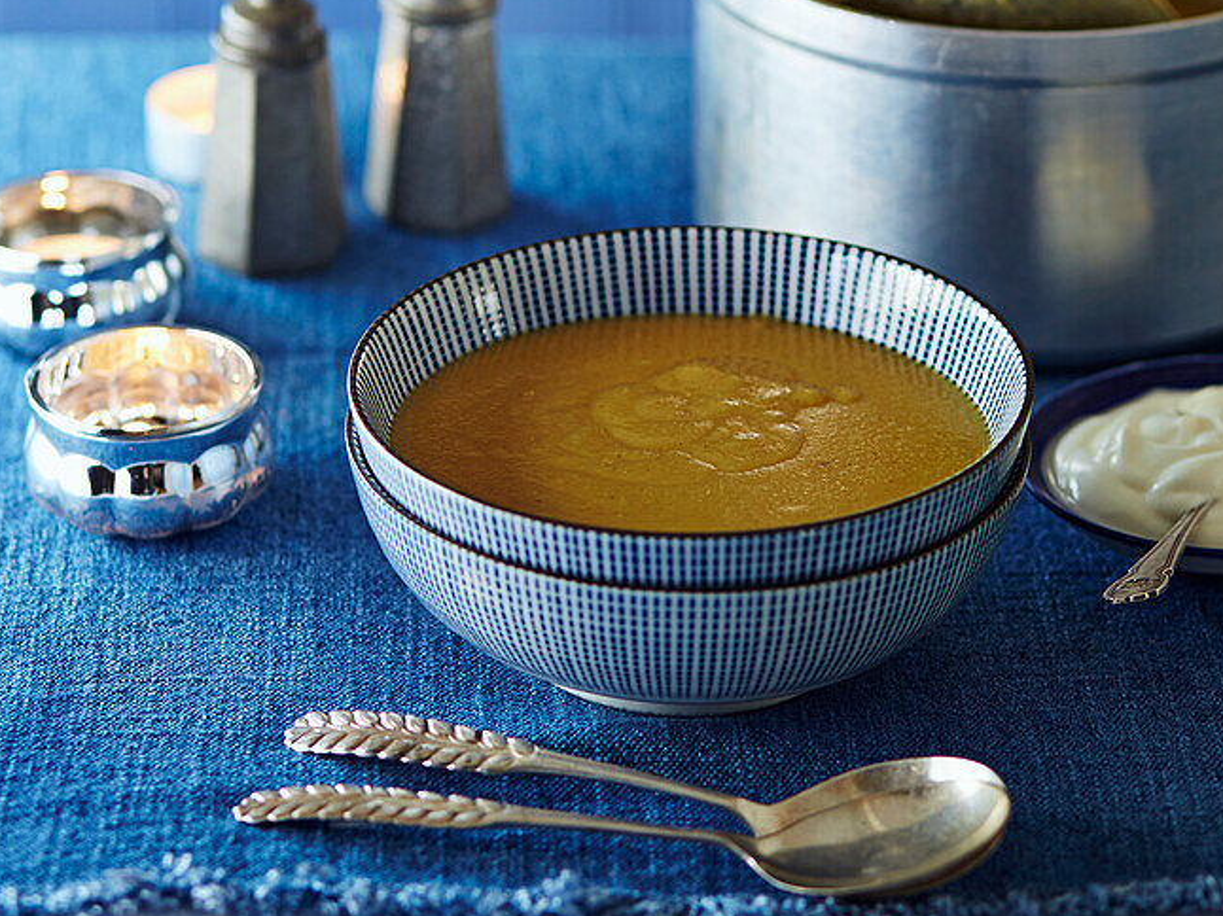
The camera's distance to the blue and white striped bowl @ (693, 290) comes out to 31.6 inches.
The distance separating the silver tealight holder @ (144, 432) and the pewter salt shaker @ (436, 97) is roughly 7.9 inches.
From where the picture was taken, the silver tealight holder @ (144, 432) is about 31.1 inches away.
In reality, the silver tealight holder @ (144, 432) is 2.4 inches wide.
